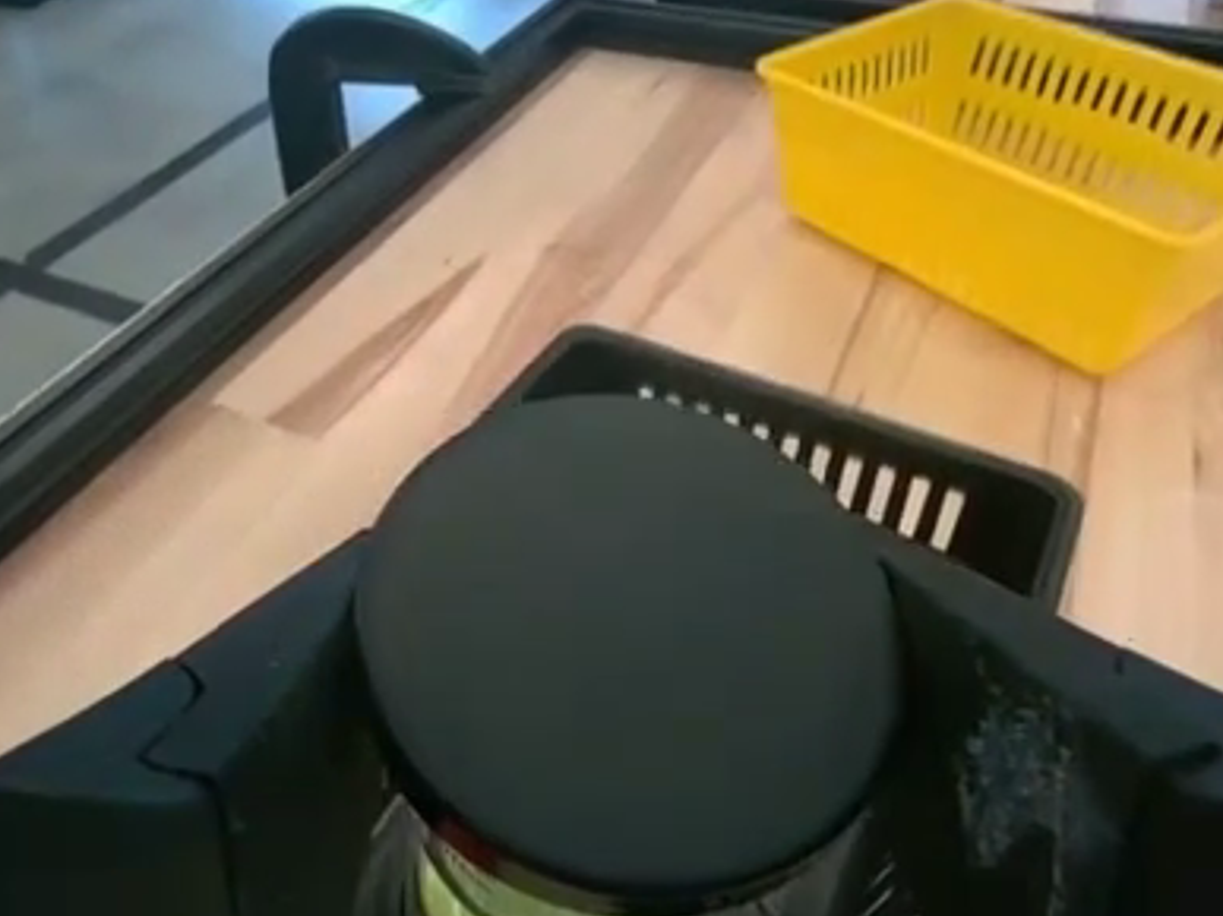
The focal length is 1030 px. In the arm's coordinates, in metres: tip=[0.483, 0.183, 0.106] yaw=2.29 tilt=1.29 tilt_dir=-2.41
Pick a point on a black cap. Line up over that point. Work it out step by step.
Black cap: at (624, 611)
Going straight down, the gripper lands at: (623, 564)
Error right in the picture ≈ -0.001 m
Error up in the picture ≈ -0.021 m
Picture right, in the arm's axes = (cos(yaw), sin(yaw)) = (cos(2.29), sin(2.29)) = (-0.659, 0.752)
Picture up, in the arm's axes = (-sin(yaw), cos(yaw)) = (-0.752, -0.659)
Move = error right × picture right + error up × picture up = -0.001 × (-0.659, 0.752) + (-0.021) × (-0.752, -0.659) = (0.016, 0.013) m
Target = tip + move = (0.483, 0.183) + (0.016, 0.013) = (0.499, 0.196) m
Length of the move = √(0.016² + 0.013²) = 0.021 m
Lined up before the move (within 0.02 m)? 0.021 ≥ 0.02, so no
